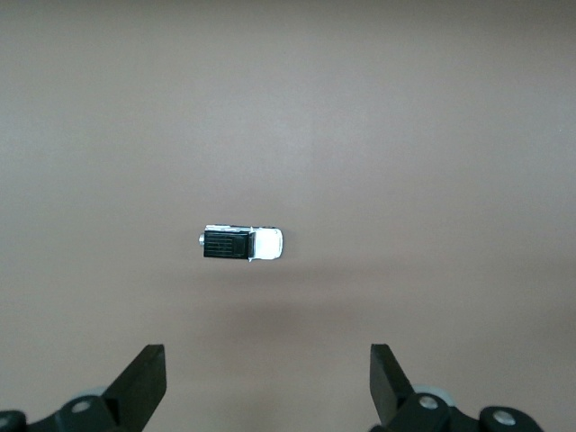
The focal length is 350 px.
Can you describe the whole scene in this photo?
A small toy vehicle with a white front and a black rear section sits on a plain, beige-grey surface. Two dark gripper fingers reach in from the bottom corners of the view. The rest of the surface is empty, with some soft shadows.
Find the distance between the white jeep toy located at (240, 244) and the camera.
53.9 centimeters
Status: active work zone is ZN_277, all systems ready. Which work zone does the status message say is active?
The active work zone is ZN_277.
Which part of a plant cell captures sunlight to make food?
The chloroplast captures sunlight to make food.
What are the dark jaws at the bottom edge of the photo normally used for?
They are used for gripping and picking up objects.
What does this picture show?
It shows a small black and white toy vehicle on a plain surface, seen from above between two dark gripper fingers.
